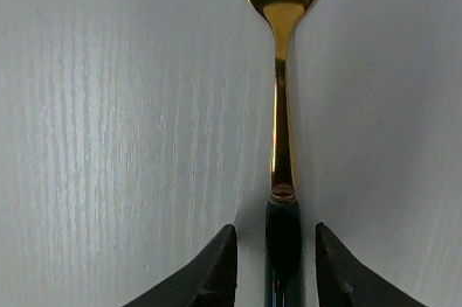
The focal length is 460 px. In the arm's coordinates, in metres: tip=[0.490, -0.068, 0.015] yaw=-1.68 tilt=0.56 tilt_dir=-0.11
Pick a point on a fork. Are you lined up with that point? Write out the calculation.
Fork: at (282, 11)
Spot straight below the gripper: (273, 227)
Error right in the image ≈ 0.003 m
Error up in the image ≈ 0.068 m
Image right, in the arm's axes = (cos(yaw), sin(yaw)) = (cos(-1.68), sin(-1.68)) = (-0.109, -0.994)
Image up, in the arm's axes = (-sin(yaw), cos(yaw)) = (0.994, -0.109)
Move = error right × image right + error up × image up = 0.003 × (-0.109, -0.994) + 0.068 × (0.994, -0.109) = (0.067, -0.010) m
Goal = tip + move = (0.490, -0.068) + (0.067, -0.010) = (0.557, -0.078) m
Distance to move = √(0.067² + (-0.010)²) = 0.068 m
Lined up (within 0.02 m)? 0.068 ≥ 0.02, so no
